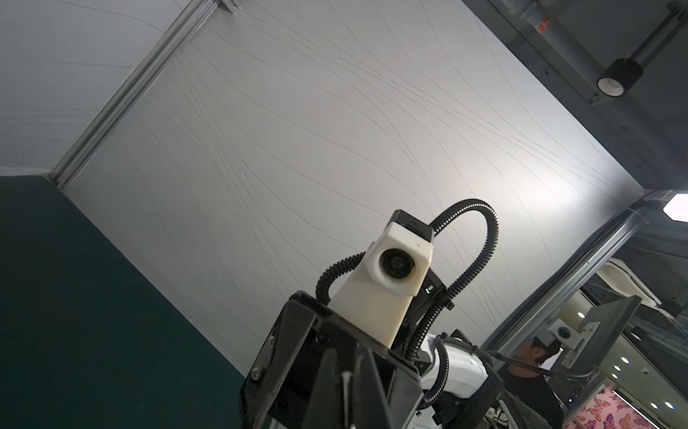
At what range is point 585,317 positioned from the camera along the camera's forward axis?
0.770m

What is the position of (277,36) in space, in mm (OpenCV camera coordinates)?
(-158, -395, 705)

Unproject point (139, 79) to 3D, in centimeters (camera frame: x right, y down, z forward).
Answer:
(-47.7, -29.6, 69.7)

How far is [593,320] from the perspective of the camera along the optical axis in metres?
0.707

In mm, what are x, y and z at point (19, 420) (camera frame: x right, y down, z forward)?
(-393, 232, 386)

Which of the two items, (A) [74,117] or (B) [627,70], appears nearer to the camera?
(A) [74,117]

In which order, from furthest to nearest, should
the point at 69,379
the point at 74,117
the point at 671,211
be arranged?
1. the point at 74,117
2. the point at 671,211
3. the point at 69,379

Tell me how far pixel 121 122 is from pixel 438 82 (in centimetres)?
76.3

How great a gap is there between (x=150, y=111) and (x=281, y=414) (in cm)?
76.4

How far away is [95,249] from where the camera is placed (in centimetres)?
65.2

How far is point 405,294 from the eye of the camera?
0.659 feet

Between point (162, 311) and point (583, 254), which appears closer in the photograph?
point (162, 311)

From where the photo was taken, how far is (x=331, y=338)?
0.673 ft

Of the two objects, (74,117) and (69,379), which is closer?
(69,379)

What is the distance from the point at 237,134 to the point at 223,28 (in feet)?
0.773

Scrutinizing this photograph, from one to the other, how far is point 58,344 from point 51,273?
0.136 m

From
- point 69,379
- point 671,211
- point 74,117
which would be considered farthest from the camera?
point 74,117

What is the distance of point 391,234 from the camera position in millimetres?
191

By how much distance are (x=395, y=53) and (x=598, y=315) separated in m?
0.700

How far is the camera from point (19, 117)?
560mm

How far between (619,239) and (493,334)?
0.341m

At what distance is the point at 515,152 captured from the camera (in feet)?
2.359

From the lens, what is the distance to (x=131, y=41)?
0.625 metres
